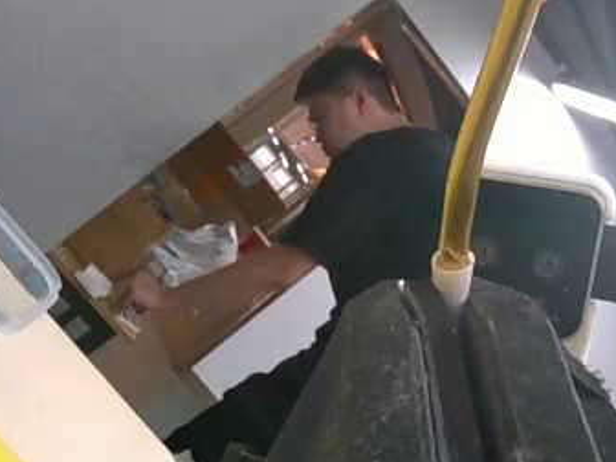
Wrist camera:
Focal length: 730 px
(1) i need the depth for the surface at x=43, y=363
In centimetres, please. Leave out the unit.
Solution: 56.0
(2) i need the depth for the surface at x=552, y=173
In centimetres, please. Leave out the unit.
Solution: 19.3
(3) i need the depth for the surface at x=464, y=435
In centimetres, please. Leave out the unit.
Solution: 6.3
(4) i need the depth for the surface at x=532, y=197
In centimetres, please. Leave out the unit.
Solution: 19.1
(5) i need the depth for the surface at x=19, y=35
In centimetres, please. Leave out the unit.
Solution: 84.2
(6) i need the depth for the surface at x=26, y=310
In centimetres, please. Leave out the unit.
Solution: 42.2
